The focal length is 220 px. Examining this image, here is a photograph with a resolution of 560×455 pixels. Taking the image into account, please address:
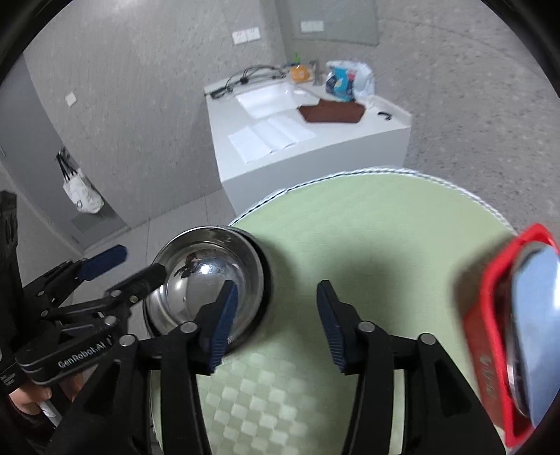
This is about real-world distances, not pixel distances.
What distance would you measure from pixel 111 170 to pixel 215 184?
0.907 m

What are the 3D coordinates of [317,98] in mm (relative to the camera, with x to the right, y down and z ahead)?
(165, -524, 722)

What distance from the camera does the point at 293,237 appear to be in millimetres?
267

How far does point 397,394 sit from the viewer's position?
0.139m

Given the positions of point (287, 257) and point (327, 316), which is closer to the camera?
point (327, 316)

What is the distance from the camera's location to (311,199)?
0.296 meters

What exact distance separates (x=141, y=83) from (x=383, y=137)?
140.4 cm

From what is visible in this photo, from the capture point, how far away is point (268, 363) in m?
0.186

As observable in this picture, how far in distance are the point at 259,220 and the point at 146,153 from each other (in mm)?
1487

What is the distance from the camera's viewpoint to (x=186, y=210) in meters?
1.703

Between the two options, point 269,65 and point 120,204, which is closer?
point 269,65

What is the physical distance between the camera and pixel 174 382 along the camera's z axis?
48 millimetres

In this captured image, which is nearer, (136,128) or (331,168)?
(331,168)

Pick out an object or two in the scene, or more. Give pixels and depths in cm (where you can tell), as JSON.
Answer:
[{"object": "round table", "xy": [385, 224], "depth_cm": 25.1}, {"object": "red-framed tray", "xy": [490, 326]}, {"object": "white tote bag", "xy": [82, 193]}]

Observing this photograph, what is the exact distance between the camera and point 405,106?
49.1 cm

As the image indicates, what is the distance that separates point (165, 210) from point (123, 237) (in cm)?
54.1

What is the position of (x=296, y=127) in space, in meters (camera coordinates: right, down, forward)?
(0.061, -0.310, 0.584)

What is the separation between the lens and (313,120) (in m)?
0.587
